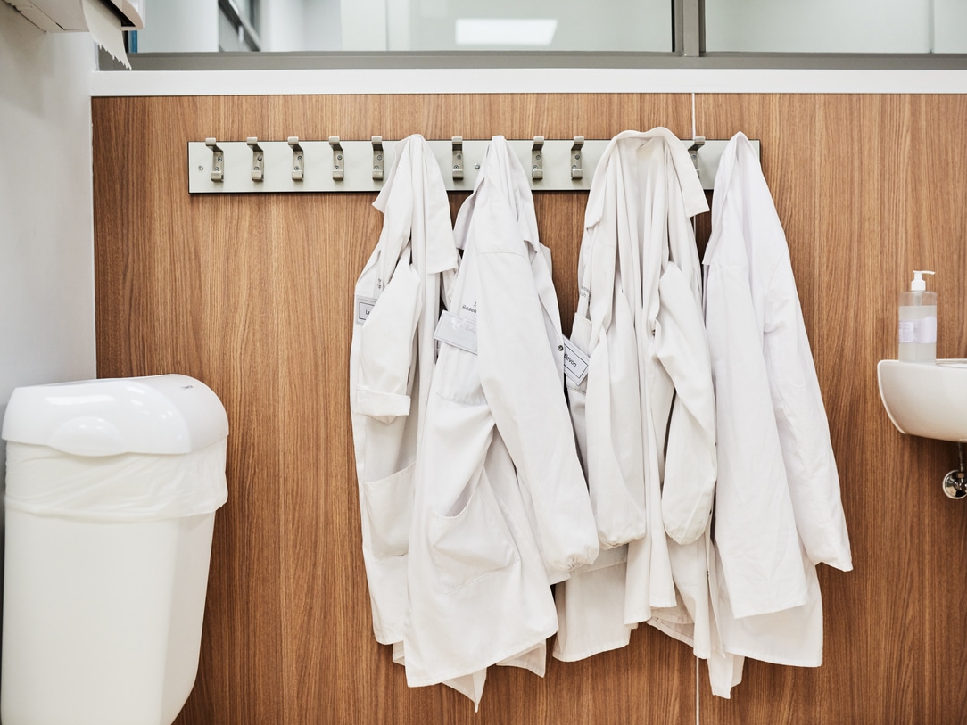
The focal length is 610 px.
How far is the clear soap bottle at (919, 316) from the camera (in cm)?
132.5
